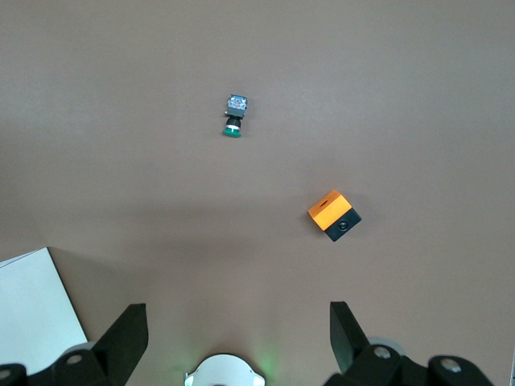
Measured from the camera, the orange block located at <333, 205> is 59 centimetres away.
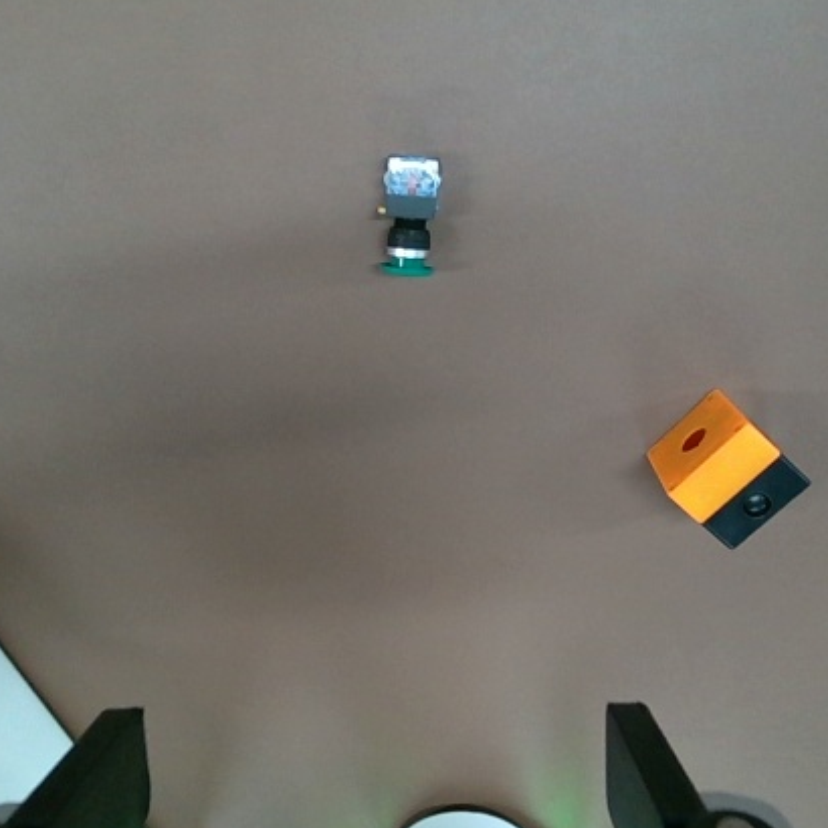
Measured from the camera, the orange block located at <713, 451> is 52 centimetres away.
